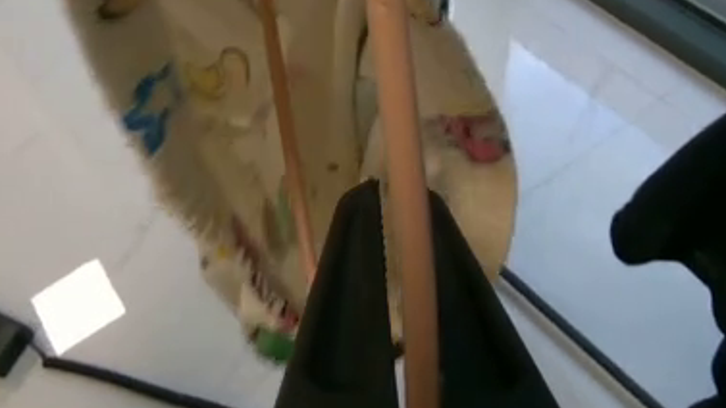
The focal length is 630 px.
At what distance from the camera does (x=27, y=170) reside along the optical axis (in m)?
1.375

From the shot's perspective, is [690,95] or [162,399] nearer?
[162,399]

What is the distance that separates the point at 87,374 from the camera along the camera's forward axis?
109.9 cm

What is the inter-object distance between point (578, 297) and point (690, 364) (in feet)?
0.670

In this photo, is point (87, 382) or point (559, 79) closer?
point (87, 382)

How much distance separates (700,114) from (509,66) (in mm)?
410

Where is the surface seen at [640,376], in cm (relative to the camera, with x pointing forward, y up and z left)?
(104.6, -28.7, -46.0)

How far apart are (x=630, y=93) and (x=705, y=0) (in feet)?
0.846

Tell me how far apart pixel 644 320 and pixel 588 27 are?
735 mm

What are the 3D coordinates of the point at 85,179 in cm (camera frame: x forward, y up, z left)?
(135.6, 5.4, 62.1)

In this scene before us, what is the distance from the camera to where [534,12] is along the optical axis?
1.542 meters

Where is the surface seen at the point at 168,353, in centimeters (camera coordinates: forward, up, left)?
(112.6, -27.6, 36.1)

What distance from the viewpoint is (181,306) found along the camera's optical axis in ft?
3.868

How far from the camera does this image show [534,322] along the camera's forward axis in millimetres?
1118

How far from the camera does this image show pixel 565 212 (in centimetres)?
122.9

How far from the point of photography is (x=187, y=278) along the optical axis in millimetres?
1207

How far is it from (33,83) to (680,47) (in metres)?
1.539

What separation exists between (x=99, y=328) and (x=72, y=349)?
0.060 meters

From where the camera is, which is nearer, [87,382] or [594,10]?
[87,382]

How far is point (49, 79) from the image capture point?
1.539 metres

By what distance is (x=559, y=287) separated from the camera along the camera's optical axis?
114.6 centimetres
